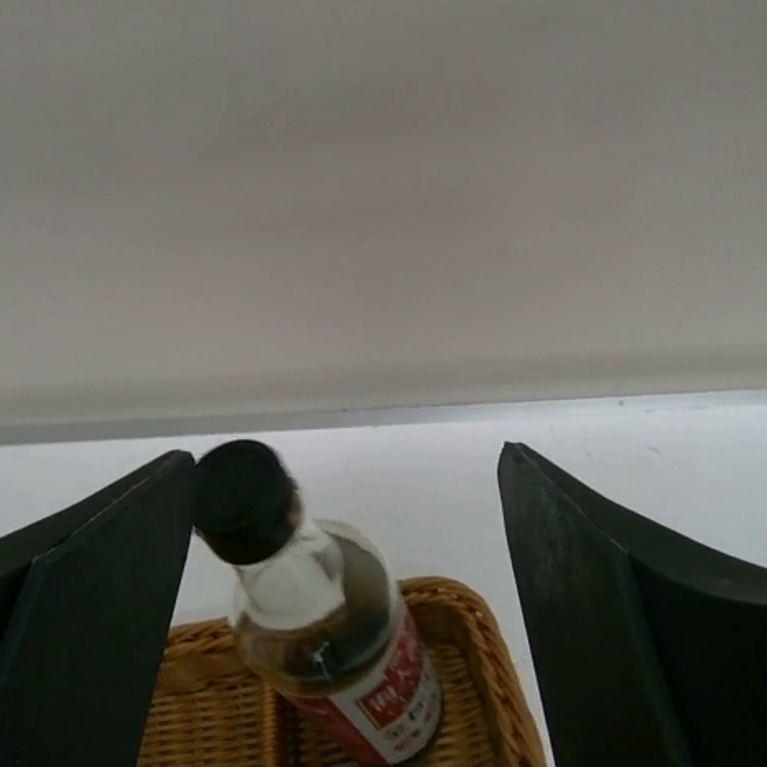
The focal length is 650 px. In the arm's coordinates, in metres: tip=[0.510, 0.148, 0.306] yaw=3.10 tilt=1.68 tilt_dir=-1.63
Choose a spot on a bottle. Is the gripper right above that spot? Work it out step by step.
Bottle: at (323, 622)
Where the gripper would land: below the image
Offset right in the image ≈ -0.029 m
Offset up in the image ≈ 0.010 m
Image right, in the arm's axes = (cos(yaw), sin(yaw)) = (cos(3.10), sin(3.10)) = (-0.999, 0.042)
Image up, in the arm's axes = (-sin(yaw), cos(yaw)) = (-0.042, -0.999)
Move = offset right × image right + offset up × image up = -0.029 × (-0.999, 0.042) + 0.010 × (-0.042, -0.999) = (0.029, -0.011) m
Target = tip + move = (0.510, 0.148) + (0.029, -0.011) = (0.539, 0.137) m
Distance to move = √(0.029² + (-0.011)²) = 0.031 m
Lined up (within 0.02 m)? 0.031 ≥ 0.02, so no
